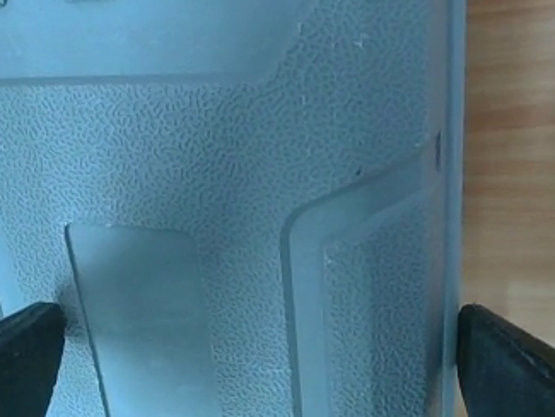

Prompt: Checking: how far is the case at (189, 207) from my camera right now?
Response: It's roughly 124 millimeters from the lens.

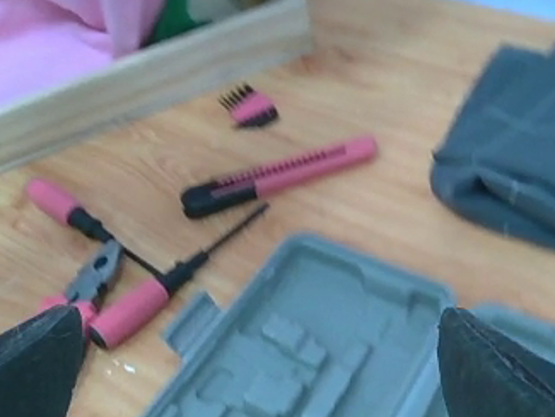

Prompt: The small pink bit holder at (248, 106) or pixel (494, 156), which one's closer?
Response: Pixel (494, 156), by the look of it.

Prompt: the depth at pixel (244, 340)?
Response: 408 millimeters or so.

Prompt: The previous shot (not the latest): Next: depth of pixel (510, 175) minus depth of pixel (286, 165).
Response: Roughly 39 millimeters.

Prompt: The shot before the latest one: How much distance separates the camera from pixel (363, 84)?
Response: About 106 millimeters from the camera.

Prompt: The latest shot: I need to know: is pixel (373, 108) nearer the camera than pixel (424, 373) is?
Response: No

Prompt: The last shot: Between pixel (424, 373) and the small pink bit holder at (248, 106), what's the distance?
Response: Roughly 308 millimeters in a straight line.

